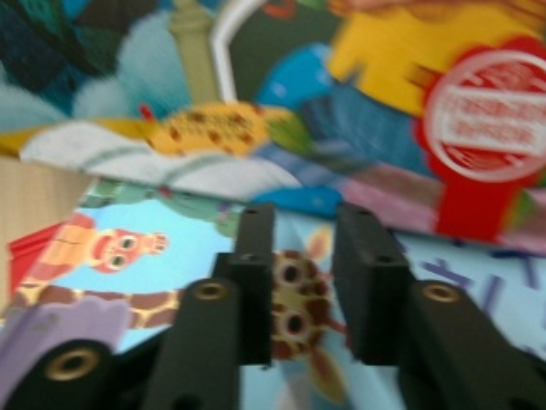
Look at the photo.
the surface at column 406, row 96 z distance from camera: 96mm
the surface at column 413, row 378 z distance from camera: 66mm
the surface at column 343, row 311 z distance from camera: 88mm
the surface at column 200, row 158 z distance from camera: 107mm
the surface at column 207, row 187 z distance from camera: 110mm
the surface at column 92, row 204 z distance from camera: 123mm
